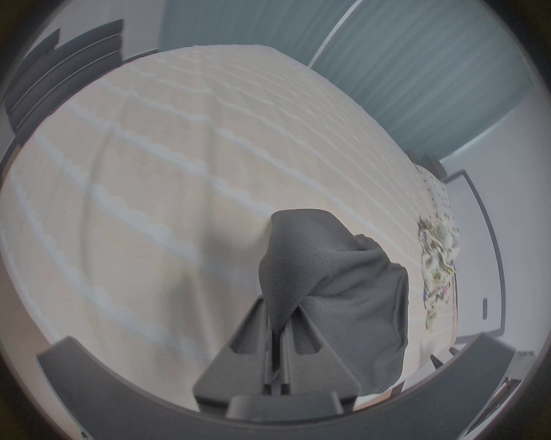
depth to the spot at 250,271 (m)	0.13
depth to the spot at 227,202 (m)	0.15
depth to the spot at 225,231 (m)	0.14
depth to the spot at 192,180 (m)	0.14
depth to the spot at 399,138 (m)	1.12
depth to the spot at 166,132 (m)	0.14
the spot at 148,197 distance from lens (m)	0.11
